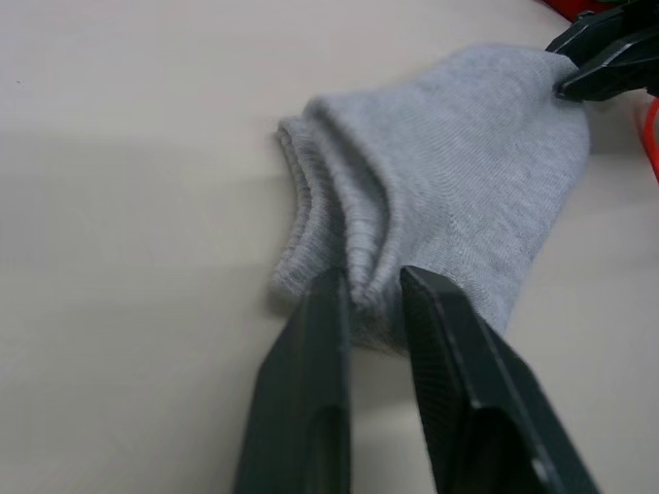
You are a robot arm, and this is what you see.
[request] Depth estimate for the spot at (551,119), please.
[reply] Its depth is about 193 mm.
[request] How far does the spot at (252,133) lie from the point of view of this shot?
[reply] Somewhere near 142 mm.
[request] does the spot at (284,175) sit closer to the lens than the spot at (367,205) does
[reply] No.
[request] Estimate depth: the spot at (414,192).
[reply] The camera is 112 mm from the spot at (414,192).
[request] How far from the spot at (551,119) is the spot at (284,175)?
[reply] That's roughly 139 mm.
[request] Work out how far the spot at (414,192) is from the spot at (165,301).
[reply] Roughly 72 mm.
